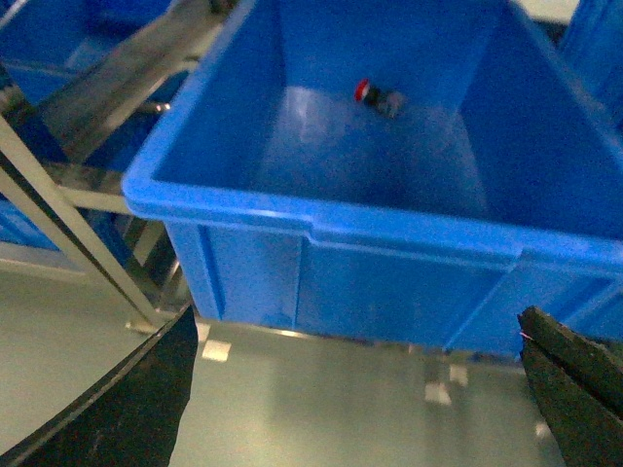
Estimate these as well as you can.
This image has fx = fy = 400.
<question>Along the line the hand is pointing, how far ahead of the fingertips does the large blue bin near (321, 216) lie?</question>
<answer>131 millimetres</answer>
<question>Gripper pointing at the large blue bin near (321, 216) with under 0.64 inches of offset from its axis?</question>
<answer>nope</answer>
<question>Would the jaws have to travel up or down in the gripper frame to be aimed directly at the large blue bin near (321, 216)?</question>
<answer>down</answer>
